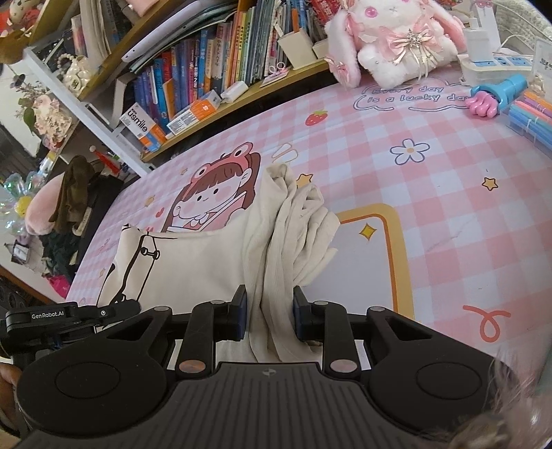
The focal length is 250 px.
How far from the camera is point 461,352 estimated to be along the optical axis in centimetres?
5.0

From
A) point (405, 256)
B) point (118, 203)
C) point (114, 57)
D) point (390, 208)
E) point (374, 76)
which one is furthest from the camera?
point (118, 203)

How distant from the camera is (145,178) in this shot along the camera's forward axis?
689mm

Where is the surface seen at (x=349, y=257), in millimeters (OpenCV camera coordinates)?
(67, 22, 205)

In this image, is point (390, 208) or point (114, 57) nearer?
point (390, 208)

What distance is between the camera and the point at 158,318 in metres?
0.080

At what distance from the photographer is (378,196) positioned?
0.730 feet

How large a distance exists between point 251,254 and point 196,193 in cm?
30.8

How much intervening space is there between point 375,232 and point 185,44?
55.5 centimetres

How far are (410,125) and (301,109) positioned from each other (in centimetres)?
21.0

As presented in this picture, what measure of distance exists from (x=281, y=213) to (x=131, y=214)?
54.0 centimetres

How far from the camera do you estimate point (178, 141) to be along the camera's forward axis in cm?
61.5

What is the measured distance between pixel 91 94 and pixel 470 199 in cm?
85.7

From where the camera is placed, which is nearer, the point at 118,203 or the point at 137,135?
the point at 137,135

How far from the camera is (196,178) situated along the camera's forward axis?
0.467 metres

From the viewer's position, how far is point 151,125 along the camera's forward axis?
2.002 feet

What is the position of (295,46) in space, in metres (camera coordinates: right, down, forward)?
(0.054, -0.346, 0.396)

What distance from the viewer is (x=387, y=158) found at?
0.241 meters

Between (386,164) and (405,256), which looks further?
(386,164)

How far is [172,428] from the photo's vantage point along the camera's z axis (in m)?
0.036

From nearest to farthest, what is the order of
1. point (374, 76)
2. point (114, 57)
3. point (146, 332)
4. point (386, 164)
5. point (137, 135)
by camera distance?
point (146, 332) < point (386, 164) < point (374, 76) < point (114, 57) < point (137, 135)

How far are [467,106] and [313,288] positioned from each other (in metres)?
0.274

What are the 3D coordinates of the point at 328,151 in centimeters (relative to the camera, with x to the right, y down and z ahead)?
(7.5, -9.5, 29.9)
